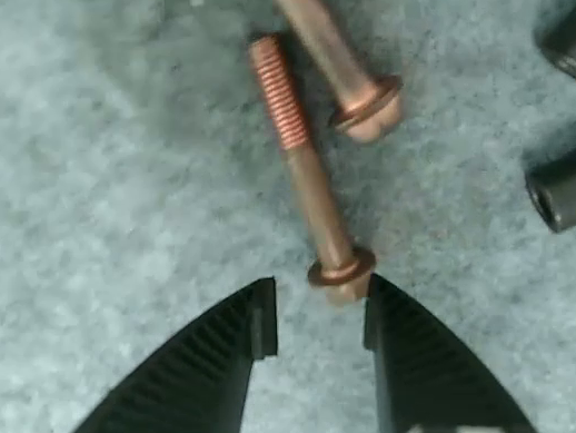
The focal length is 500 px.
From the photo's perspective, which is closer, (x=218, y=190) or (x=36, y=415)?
(x=218, y=190)

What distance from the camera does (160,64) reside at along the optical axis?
0.422ft

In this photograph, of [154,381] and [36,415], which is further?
[36,415]

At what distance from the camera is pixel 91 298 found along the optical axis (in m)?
0.161

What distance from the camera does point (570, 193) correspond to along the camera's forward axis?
0.418 feet

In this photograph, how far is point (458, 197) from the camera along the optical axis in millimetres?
145

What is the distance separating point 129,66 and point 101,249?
56mm

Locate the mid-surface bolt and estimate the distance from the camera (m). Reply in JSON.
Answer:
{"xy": [308, 180], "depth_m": 0.133}

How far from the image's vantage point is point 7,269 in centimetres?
15.6

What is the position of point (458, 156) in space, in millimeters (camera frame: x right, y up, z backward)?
(48, 17, -139)

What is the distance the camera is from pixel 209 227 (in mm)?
150

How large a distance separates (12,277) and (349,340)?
4.25 inches

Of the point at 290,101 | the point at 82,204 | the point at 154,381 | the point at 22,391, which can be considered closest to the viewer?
the point at 154,381

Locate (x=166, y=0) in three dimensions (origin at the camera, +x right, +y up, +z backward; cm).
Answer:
(-2.9, 5.2, -12.2)

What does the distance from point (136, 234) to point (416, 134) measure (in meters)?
0.086

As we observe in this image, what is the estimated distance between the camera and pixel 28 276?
157 millimetres

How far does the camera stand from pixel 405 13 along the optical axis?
0.123m

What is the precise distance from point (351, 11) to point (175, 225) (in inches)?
3.03
